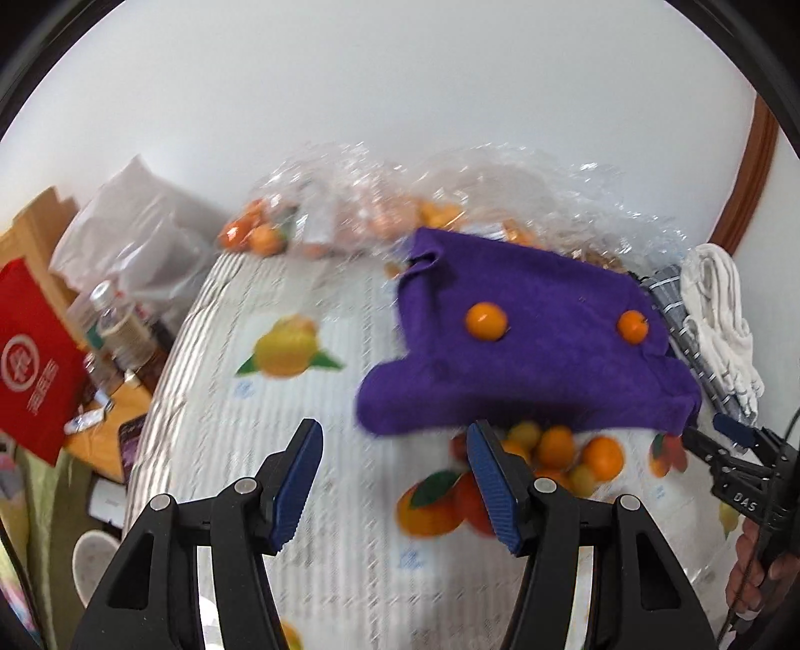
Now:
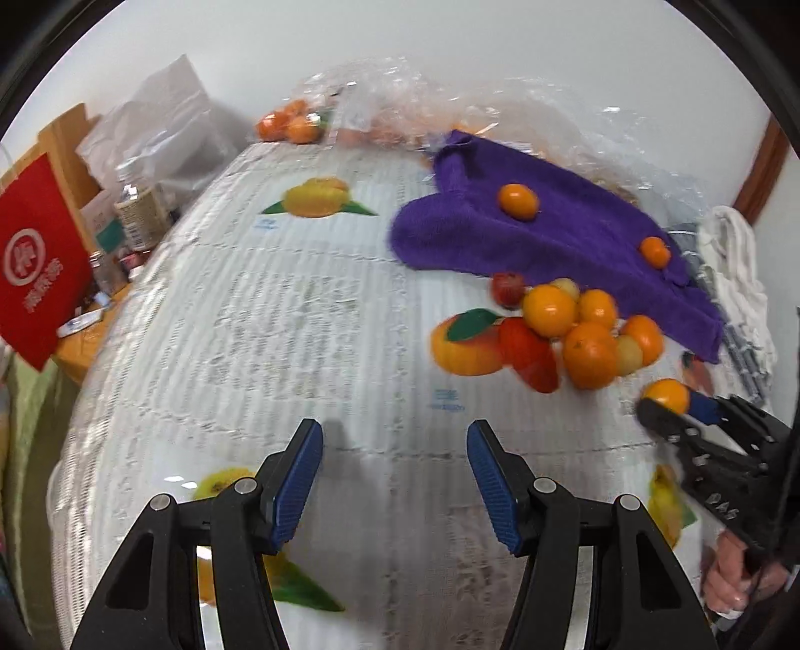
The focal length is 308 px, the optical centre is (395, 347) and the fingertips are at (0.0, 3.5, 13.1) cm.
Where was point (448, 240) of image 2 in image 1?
[409, 412]
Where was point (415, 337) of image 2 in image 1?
[384, 509]
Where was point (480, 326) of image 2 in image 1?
[439, 489]
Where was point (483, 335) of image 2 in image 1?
[442, 499]
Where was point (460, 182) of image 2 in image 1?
[421, 332]
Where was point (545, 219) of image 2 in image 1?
[516, 324]
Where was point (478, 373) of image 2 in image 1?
[437, 533]
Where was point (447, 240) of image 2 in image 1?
[408, 412]
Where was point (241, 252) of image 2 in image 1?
[226, 425]
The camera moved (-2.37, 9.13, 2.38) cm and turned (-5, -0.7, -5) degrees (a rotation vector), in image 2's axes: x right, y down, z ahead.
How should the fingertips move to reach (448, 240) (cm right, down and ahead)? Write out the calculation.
Same point in image 1: (409, 412)
Lens distortion: small
Corrected for the turn = (409, 412) rotated by (5, 0.7, 5) degrees = (408, 386)
Shift in y = 386 − 240 = 146 px
Pixels from centre = 386 − 347 = 39 px
Depth = (focal length × move down − pixels from centre × move ahead) / shift = (308 × 9.13 − 39 × 2.38) / 146 = (2812.04 − 92.82) / 146 = 2719.22 / 146 = 18.6 cm
Right of the camera ≈ 3.4 cm
Down from the camera ≈ -6.8 cm
Offset = (right, down, depth) − fingertips = (3.4, -6.8, 18.6) − (0.0, 3.5, 13.1) = (3.4, -10.3, 5.5) cm
Would the fingertips close on that exact spot? no
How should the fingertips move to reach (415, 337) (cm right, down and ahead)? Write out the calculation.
Same point in image 1: (384, 509)
Lens distortion: too large to triangulate
Depth ≈ 16.0 cm
Right of the camera = (x − centre x) × depth / focal length = (415 − 395) × 16.0 / 308 = 1.0 cm
Down from the camera = (y − centre y) × depth / focal length = (337 − 347) × 16.0 / 308 = -0.5 cm
Offset = (right, down, depth) − fingertips = (1.0, -0.5, 16.0) − (0.0, 3.5, 13.1) = (1.0, -4.0, 2.9) cm
Would the fingertips close on that exact spot? no
